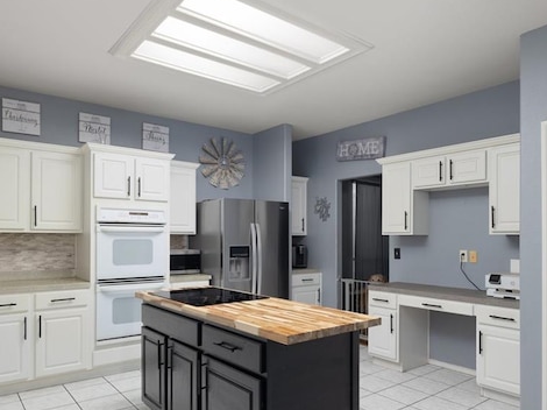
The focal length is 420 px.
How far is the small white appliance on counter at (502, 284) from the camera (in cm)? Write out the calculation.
Edge pixels: (484, 286), (519, 286)
Physical span ≈ 29.6 cm
Apparent span = 519 - 484 = 35 px
Distance = focal length · physical span / apparent span = 420 · 29.6 / 35 = 355.2 cm
